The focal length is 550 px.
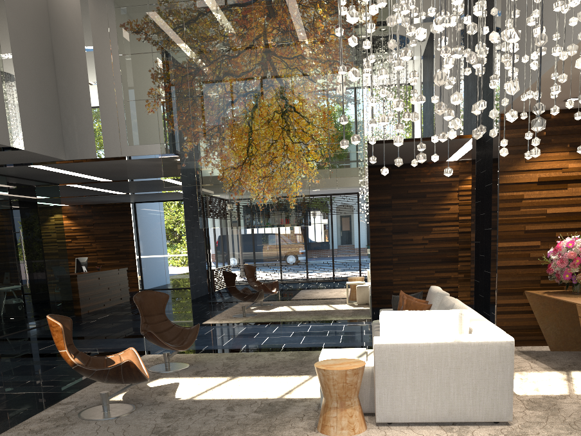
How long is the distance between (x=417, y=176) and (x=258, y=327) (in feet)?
15.3

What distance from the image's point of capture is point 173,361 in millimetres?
6851

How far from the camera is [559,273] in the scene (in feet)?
19.5

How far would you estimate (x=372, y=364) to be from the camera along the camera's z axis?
440cm

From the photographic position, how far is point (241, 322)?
858 cm

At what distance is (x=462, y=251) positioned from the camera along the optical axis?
11022 millimetres

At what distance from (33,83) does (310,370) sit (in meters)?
5.70

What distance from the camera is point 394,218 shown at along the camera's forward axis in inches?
442

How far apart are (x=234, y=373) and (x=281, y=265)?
273cm

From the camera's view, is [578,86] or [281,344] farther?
[281,344]

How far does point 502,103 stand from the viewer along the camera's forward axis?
280cm

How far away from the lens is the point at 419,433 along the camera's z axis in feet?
12.7

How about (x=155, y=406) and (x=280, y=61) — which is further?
(x=280, y=61)

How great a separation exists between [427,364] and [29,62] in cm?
710

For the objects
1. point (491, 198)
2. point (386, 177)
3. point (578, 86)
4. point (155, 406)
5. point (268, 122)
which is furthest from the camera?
point (386, 177)

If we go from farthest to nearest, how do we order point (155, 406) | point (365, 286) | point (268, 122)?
point (365, 286) > point (268, 122) > point (155, 406)

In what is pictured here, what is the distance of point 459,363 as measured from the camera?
13.0 feet

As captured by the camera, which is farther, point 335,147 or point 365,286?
point 365,286

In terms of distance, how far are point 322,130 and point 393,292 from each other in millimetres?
4723

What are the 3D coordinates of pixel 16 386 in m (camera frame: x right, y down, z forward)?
(-3.04, 1.84, 5.97)

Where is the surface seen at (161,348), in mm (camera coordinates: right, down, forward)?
(-1850, 1847, 7775)

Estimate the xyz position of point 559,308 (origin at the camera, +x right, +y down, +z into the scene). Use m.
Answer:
(3.15, 1.03, 6.34)

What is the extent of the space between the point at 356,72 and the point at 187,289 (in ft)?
53.1
